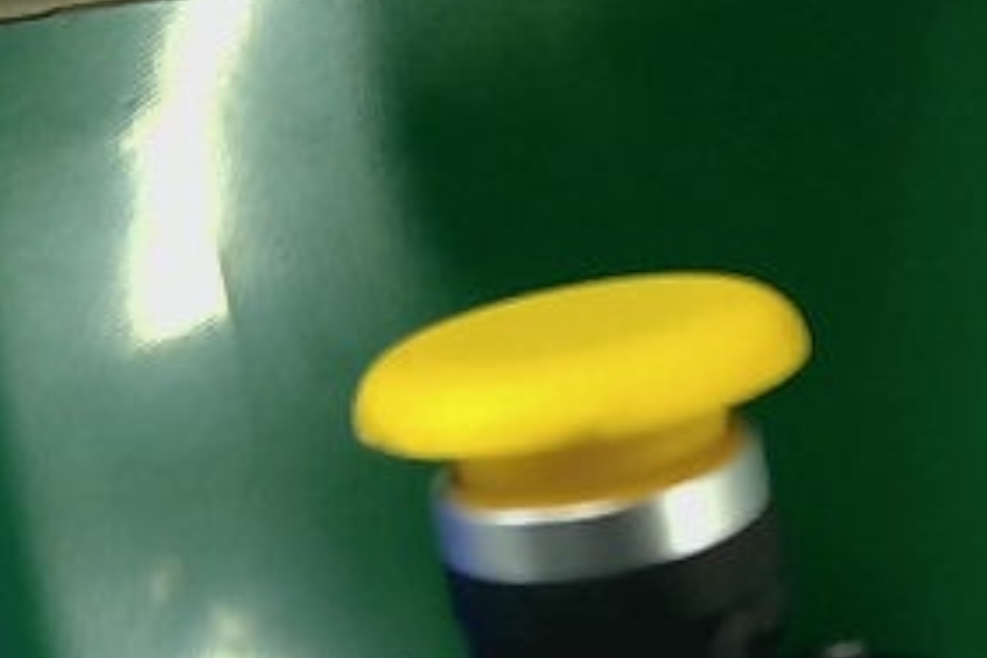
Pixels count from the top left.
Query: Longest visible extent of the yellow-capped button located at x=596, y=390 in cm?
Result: Approximately 4.6 cm.
